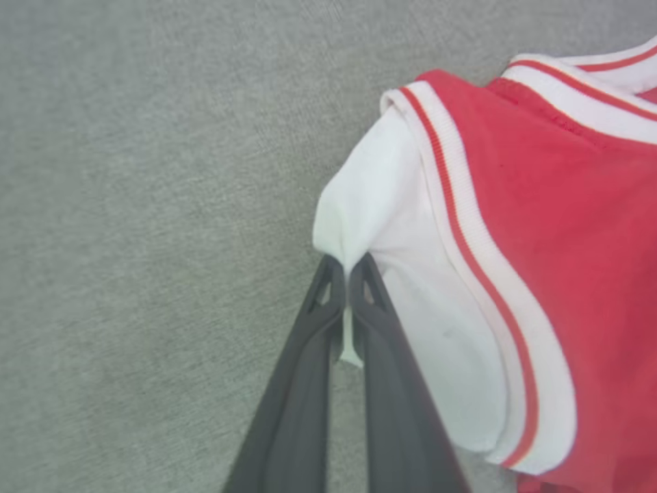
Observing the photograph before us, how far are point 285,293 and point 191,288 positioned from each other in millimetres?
39

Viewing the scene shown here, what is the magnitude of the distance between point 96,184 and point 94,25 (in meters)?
0.079

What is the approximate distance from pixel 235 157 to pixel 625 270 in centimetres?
17.9

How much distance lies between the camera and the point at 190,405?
0.470 feet

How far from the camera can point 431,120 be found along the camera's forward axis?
0.116 m

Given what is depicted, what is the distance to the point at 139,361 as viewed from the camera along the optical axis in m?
0.145

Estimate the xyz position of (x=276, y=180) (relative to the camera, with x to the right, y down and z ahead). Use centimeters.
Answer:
(-2.2, -2.9, 14.7)

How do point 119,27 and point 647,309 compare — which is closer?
point 647,309

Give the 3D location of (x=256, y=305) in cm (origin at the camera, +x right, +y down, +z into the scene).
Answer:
(-3.0, 2.4, 14.4)

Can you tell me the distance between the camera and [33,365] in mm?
147

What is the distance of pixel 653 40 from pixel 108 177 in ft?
0.900

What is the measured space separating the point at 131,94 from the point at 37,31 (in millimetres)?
63

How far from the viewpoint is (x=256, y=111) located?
151mm

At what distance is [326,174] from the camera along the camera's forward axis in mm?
147

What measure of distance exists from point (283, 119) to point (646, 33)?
0.192 metres

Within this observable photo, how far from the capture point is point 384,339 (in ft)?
0.235

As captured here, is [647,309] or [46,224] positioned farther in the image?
[46,224]

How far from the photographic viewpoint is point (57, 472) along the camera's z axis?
0.144m

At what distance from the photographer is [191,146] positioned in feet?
0.494

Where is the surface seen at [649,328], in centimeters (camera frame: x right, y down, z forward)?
(13.8, 3.6, 12.9)
